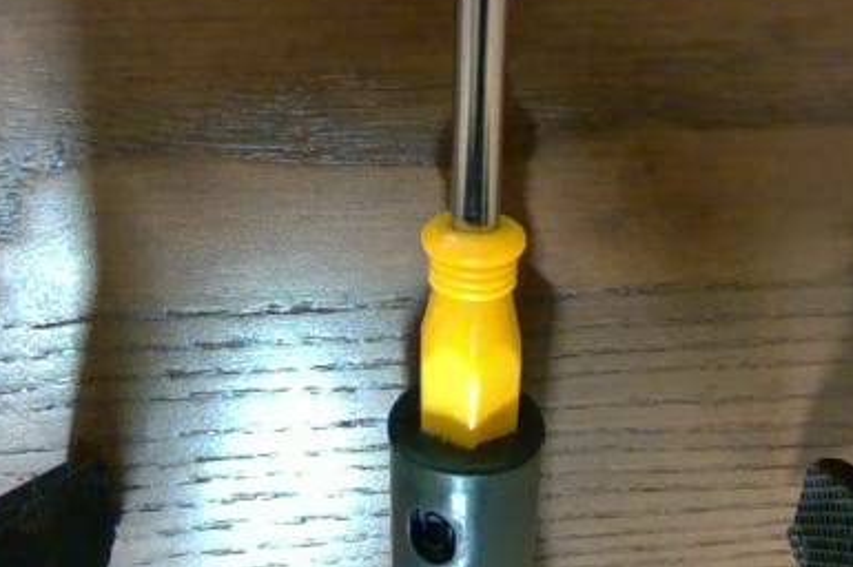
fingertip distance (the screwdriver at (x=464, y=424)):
2.4 cm
